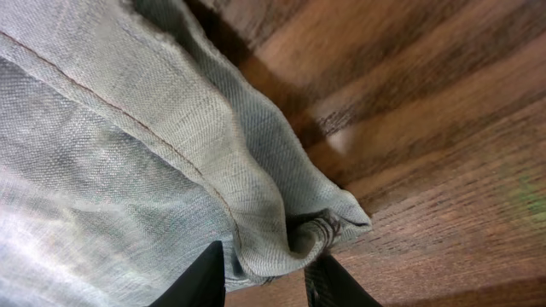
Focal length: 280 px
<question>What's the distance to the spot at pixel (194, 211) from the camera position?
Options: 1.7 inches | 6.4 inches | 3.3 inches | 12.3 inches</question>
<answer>3.3 inches</answer>
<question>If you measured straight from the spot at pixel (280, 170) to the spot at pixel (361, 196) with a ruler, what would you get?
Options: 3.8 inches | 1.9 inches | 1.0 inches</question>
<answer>1.0 inches</answer>
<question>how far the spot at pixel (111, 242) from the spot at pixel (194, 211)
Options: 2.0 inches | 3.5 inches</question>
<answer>2.0 inches</answer>
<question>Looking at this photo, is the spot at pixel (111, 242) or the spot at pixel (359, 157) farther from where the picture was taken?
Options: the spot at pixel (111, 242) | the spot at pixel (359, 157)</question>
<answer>the spot at pixel (111, 242)</answer>
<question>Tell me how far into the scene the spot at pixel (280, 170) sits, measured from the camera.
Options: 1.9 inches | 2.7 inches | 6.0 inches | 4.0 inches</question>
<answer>2.7 inches</answer>
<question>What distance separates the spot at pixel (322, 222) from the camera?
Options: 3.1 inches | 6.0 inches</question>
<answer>3.1 inches</answer>
